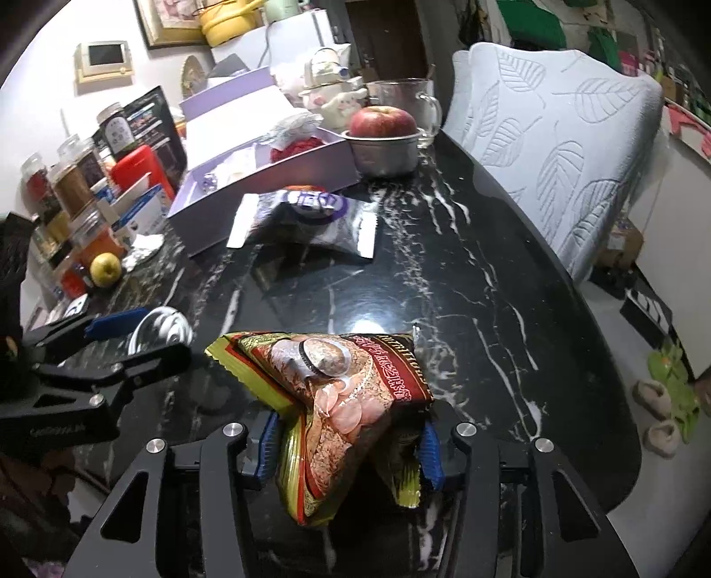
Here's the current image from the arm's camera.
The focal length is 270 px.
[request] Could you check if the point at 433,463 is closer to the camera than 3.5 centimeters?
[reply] no
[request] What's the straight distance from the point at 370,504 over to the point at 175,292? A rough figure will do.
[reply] 26 centimeters
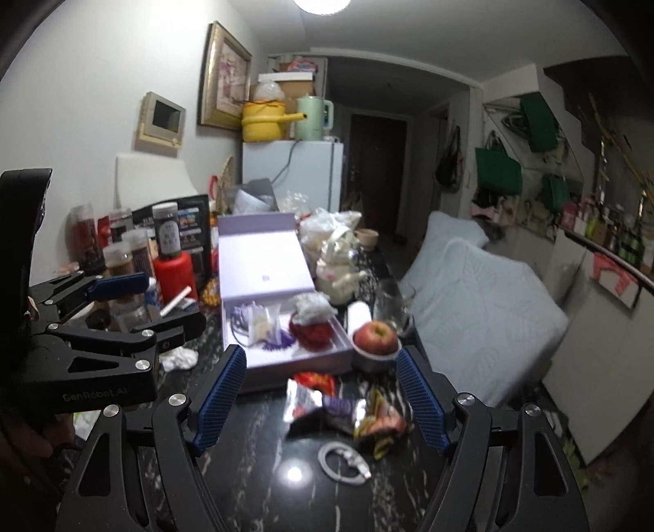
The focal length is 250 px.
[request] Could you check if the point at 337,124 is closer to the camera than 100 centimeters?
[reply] no
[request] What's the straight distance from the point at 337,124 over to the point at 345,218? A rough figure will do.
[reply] 347 centimeters
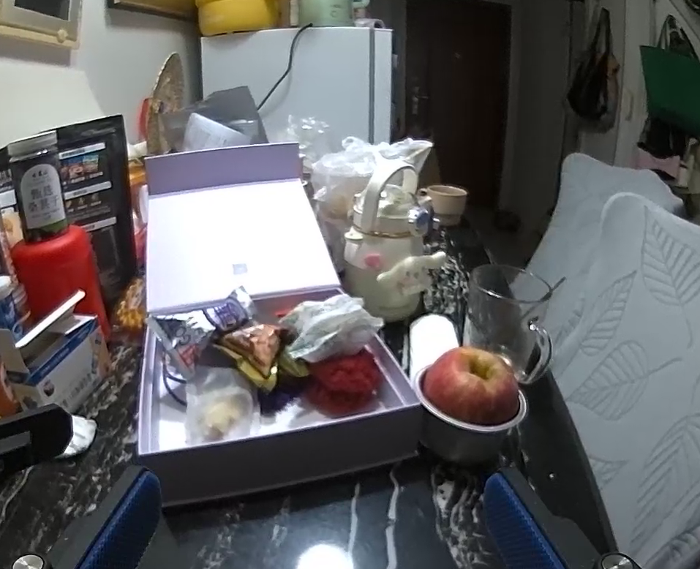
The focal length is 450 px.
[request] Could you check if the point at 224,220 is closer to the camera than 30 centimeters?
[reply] no
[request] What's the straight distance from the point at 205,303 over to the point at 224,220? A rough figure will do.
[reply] 14 centimeters
